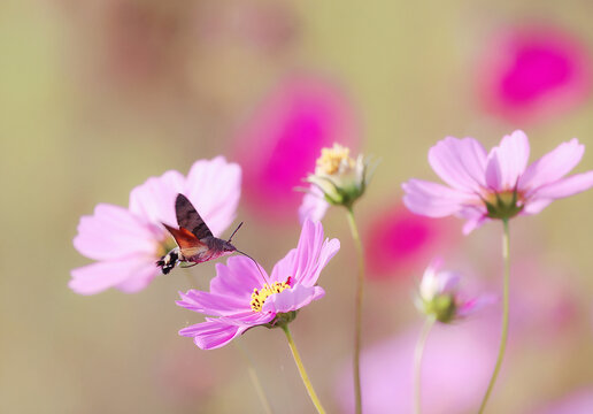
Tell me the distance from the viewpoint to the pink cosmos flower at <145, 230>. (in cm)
37.2 cm
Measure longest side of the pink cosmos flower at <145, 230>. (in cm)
6.7 cm
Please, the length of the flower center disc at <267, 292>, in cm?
1.4 cm
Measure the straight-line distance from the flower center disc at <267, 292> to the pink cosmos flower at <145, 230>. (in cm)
6.3 cm
